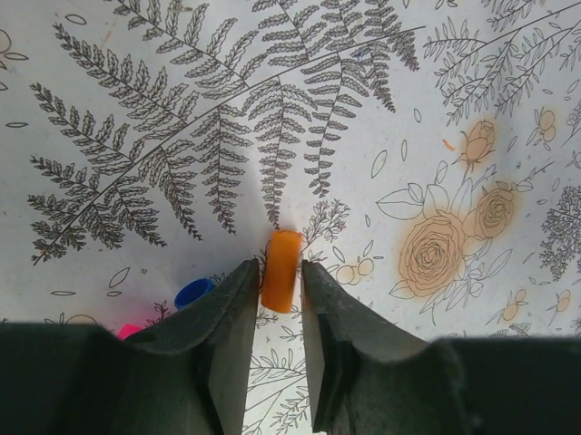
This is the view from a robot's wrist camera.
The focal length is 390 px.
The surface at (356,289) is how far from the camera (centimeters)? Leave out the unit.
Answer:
17.6
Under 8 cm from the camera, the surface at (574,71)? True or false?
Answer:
false
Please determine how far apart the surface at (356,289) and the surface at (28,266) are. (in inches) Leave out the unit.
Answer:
5.0
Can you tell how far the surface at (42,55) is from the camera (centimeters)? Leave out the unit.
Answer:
10.9
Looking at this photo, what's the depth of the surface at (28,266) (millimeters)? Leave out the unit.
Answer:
121
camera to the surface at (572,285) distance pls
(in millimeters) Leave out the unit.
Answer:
243
